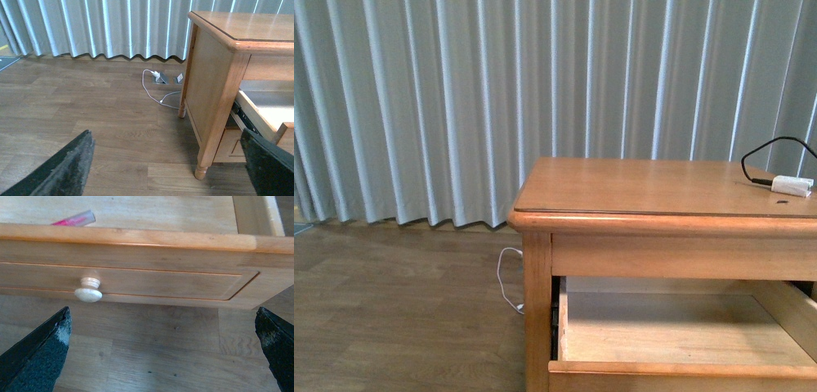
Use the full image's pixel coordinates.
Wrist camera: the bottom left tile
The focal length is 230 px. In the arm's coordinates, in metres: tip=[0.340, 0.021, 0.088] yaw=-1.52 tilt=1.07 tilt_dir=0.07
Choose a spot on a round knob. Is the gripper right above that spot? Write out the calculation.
Round knob: pixel (88, 291)
Going straight down, the gripper lands at: (150, 380)
Error right in the picture ≈ -0.057 m
Error up in the picture ≈ 0.047 m
Picture right, in the arm's axes = (cos(yaw), sin(yaw)) = (cos(-1.52), sin(-1.52)) = (0.051, -0.999)
Picture up, in the arm's axes = (-sin(yaw), cos(yaw)) = (0.999, 0.051)
Move = error right × picture right + error up × picture up = -0.057 × (0.051, -0.999) + 0.047 × (0.999, 0.051) = (0.044, 0.059) m
Target = tip + move = (0.340, 0.021) + (0.044, 0.059) = (0.384, 0.080) m
Distance to move = √(0.044² + 0.059²) = 0.074 m
Lined up (within 0.02 m)? 0.074 ≥ 0.02, so no
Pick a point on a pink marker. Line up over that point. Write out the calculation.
Pink marker: pixel (73, 220)
Going straight down, the gripper lands at: (150, 380)
Error right in the picture ≈ -0.096 m
Error up in the picture ≈ 0.157 m
Picture right, in the arm's axes = (cos(yaw), sin(yaw)) = (cos(-1.52), sin(-1.52)) = (0.051, -0.999)
Picture up, in the arm's axes = (-sin(yaw), cos(yaw)) = (0.999, 0.051)
Move = error right × picture right + error up × picture up = -0.096 × (0.051, -0.999) + 0.157 × (0.999, 0.051) = (0.152, 0.104) m
Target = tip + move = (0.340, 0.021) + (0.152, 0.104) = (0.492, 0.125) m
Distance to move = √(0.152² + 0.104²) = 0.184 m
Lined up to begin with (within 0.02 m)? 0.184 ≥ 0.02, so no
